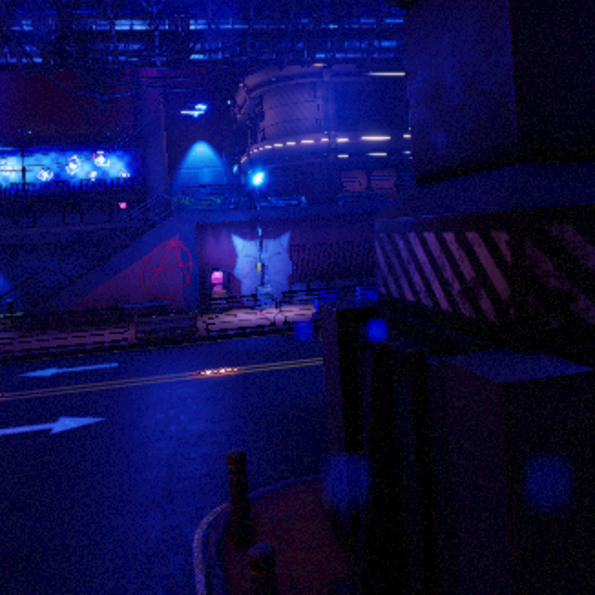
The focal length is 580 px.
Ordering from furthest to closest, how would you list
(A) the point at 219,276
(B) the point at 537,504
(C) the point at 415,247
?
(A) the point at 219,276 → (C) the point at 415,247 → (B) the point at 537,504

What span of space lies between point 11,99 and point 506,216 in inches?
1584

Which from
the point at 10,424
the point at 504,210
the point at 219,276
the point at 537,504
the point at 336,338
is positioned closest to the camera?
the point at 537,504

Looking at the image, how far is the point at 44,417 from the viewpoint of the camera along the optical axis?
13.2m

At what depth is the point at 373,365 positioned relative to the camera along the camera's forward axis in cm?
523

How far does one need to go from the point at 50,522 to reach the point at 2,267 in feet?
86.5

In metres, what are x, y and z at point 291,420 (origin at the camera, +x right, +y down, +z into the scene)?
(-0.15, 2.39, 11.96)

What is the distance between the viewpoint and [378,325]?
6.27 m

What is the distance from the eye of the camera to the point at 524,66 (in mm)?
4397

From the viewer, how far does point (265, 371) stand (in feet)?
52.9

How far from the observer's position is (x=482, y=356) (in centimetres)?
396

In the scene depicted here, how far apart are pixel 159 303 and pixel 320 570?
20702 mm

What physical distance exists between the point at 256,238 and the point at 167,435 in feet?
55.9

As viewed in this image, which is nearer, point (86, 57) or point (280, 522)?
point (280, 522)

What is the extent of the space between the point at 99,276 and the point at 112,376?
10592 mm

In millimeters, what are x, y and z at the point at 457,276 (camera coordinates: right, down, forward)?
(1293, -194, 4798)

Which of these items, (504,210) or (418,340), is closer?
(504,210)

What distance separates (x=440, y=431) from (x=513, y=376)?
4.12ft

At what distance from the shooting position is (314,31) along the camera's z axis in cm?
2191

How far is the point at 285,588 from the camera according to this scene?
6240 mm

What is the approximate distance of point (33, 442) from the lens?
11.6 m

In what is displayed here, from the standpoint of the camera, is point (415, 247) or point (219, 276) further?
point (219, 276)

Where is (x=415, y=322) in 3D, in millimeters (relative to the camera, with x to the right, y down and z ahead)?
(1082, 200, 5490)
